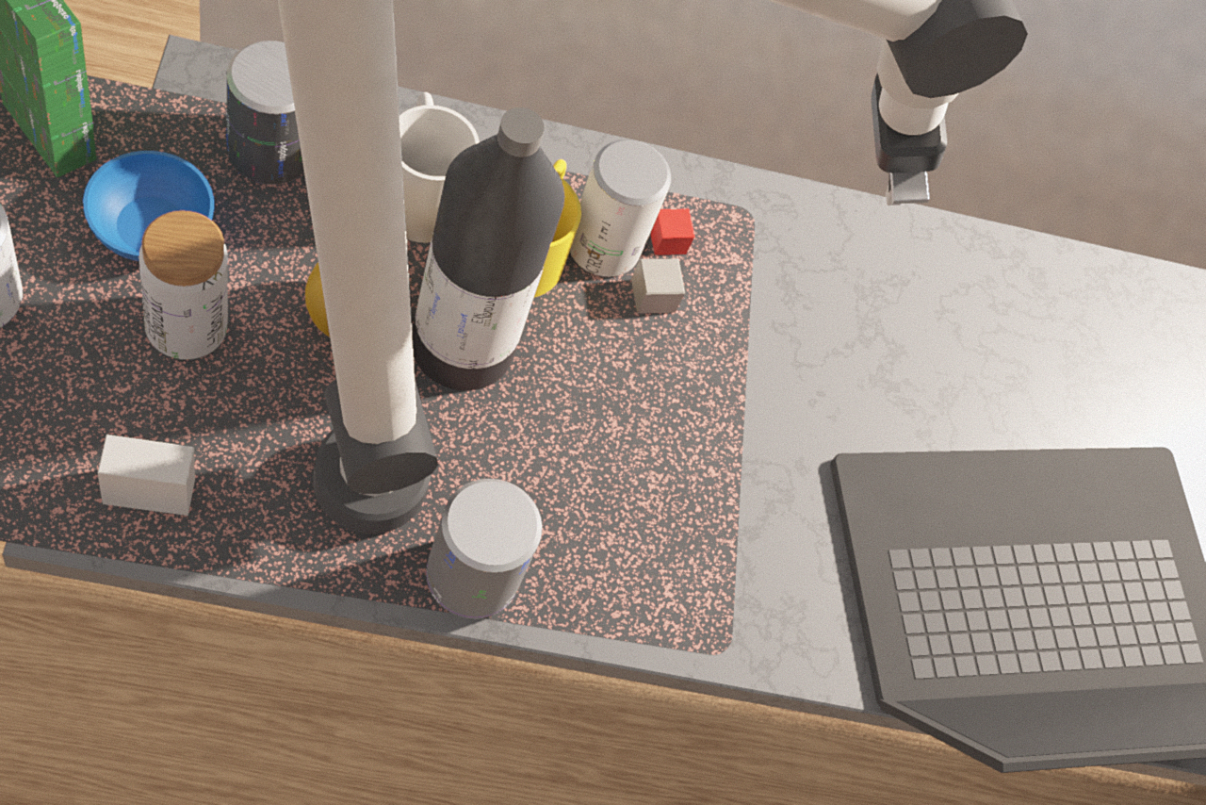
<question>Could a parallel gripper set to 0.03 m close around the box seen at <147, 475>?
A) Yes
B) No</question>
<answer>B)</answer>
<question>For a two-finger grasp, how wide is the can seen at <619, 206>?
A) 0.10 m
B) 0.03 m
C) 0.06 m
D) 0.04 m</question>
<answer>C)</answer>
